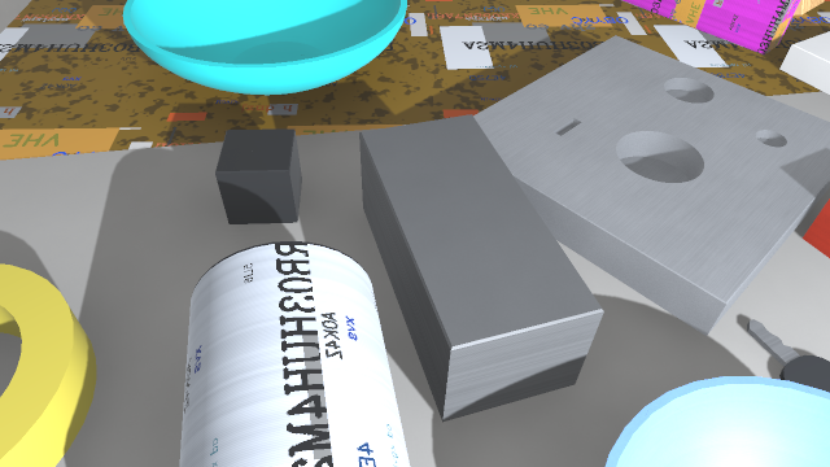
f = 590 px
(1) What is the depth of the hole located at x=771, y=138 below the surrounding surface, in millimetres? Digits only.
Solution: 5
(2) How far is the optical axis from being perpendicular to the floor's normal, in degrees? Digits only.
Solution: 45
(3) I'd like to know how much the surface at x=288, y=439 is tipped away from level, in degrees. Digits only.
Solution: 4
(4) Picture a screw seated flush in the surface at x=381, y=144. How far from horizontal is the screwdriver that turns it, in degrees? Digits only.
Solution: 90
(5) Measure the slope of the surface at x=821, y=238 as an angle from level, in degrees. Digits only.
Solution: 90
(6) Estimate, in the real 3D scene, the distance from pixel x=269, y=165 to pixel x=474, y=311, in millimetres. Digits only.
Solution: 131
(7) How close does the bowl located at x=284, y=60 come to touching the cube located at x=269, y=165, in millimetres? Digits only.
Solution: 38
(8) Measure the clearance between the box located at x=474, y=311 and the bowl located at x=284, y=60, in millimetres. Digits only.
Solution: 71
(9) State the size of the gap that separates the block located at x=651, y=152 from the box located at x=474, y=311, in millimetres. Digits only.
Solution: 6
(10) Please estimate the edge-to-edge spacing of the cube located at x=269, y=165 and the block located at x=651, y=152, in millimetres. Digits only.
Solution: 77
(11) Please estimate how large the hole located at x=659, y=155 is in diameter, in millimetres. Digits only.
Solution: 44
